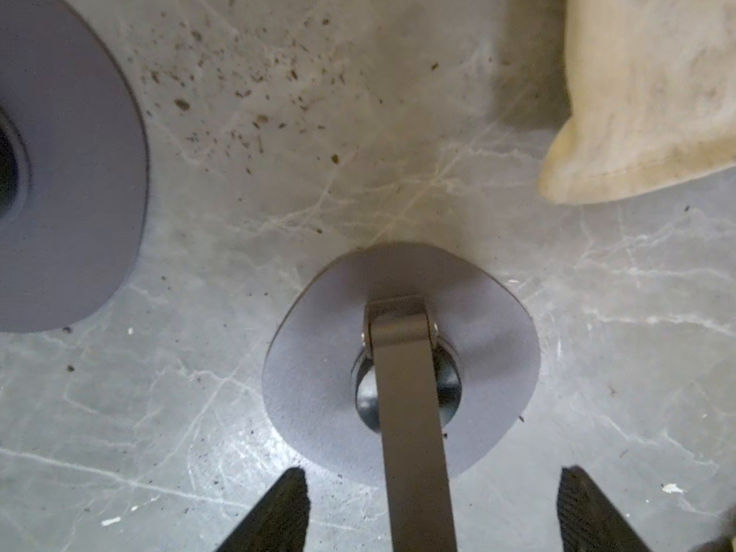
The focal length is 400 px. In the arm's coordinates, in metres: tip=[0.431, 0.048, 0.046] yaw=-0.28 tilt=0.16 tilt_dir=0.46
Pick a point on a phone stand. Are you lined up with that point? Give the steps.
Phone stand: at (410, 410)
Spot straight below the gripper: (429, 491)
Offset right in the image ≈ -0.004 m
Offset up in the image ≈ 0.017 m
Image right, in the arm's axes = (cos(yaw), sin(yaw)) = (cos(-0.28), sin(-0.28)) = (0.961, -0.276)
Image up, in the arm's axes = (-sin(yaw), cos(yaw)) = (0.276, 0.961)
Move = offset right × image right + offset up × image up = -0.004 × (0.961, -0.276) + 0.017 × (0.276, 0.961) = (0.001, 0.017) m
Target = tip + move = (0.431, 0.048) + (0.001, 0.017) = (0.432, 0.065) m
Distance to move = √(0.001² + 0.017²) = 0.017 m
Lined up (within 0.02 m)? 0.017 < 0.02, so yes
